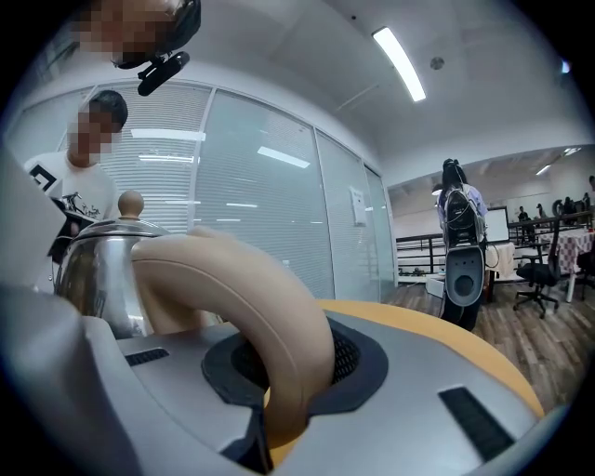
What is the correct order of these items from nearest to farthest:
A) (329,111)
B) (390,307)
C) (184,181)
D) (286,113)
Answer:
(390,307)
(184,181)
(286,113)
(329,111)

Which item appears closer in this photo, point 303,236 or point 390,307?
point 390,307

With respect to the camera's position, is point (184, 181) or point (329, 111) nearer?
point (184, 181)

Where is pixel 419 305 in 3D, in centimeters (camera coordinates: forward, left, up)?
(150.4, -170.7, -94.2)

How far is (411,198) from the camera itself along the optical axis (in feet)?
12.92

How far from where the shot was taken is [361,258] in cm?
161.1

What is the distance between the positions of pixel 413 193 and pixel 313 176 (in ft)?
15.44

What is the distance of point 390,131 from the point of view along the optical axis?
2346 mm

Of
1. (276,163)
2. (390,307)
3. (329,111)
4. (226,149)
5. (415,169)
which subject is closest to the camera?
(390,307)

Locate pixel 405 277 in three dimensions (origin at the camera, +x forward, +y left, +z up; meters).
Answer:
(2.527, -2.293, -0.832)

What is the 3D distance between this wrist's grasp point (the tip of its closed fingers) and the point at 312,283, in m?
1.05

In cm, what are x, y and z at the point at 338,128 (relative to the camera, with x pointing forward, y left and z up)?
(169.8, -58.4, 160.3)

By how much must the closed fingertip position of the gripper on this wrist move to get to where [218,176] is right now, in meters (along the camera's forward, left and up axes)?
(0.637, 0.483, 0.433)

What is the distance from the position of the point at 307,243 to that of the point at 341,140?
1.59 meters

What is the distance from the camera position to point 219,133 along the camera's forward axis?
0.75 meters

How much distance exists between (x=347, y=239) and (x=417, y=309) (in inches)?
56.78

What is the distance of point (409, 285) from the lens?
7.447ft

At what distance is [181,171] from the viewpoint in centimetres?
61.3

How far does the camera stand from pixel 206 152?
0.70 meters

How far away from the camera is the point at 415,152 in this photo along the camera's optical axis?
6.817 feet

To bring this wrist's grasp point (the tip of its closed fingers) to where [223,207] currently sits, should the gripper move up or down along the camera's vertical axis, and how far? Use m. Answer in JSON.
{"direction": "up", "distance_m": 0.234}

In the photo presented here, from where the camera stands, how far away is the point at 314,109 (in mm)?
1421

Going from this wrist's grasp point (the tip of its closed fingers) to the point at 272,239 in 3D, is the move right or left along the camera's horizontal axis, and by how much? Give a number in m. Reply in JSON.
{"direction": "left", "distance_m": 0.167}

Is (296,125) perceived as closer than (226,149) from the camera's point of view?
No

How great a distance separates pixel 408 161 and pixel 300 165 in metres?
2.62

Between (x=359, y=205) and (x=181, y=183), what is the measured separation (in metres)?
1.79

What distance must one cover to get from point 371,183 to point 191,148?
95.62 inches
